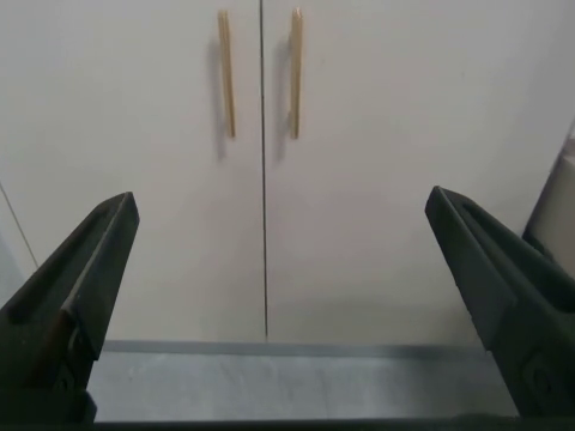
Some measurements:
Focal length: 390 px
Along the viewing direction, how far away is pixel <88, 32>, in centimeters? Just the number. 42.6
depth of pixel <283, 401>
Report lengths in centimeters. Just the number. 75.7
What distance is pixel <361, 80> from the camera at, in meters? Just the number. 0.471
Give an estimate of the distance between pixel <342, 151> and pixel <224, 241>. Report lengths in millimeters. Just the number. 225
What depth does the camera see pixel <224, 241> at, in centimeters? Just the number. 60.4
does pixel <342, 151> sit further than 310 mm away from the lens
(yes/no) Yes
